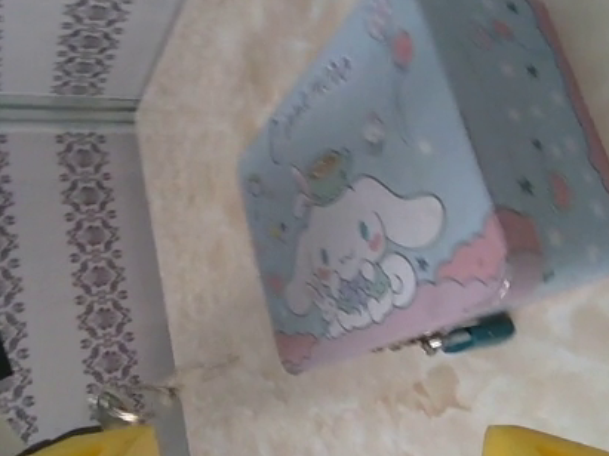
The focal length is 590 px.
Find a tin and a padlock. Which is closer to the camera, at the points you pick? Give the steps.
Tin: at (436, 169), depth ≈ 19.9 cm
Padlock: at (473, 336), depth ≈ 26.0 cm
Depths: 19.9 < 26.0
Closer: tin
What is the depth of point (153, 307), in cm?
83.3
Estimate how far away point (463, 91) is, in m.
0.194
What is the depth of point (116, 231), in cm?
84.1
